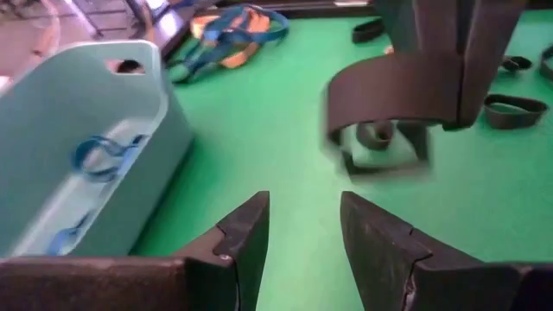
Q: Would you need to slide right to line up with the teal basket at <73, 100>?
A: No
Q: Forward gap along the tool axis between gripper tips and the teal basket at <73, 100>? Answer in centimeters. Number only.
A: 27
